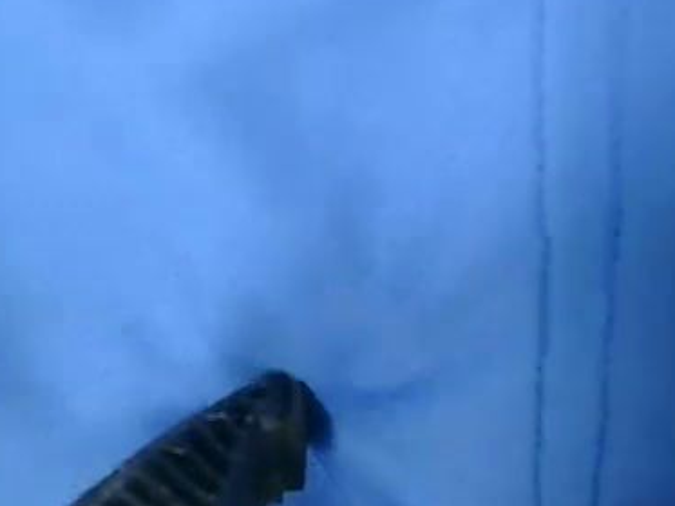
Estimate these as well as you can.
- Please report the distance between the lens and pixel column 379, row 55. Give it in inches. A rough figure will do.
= 4
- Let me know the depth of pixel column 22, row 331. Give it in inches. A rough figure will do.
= 5
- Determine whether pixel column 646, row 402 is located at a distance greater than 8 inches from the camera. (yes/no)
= No
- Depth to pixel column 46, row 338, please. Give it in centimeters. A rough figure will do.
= 13
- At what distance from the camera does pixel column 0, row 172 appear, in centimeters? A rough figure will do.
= 12
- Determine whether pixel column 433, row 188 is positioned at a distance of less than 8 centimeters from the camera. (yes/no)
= No
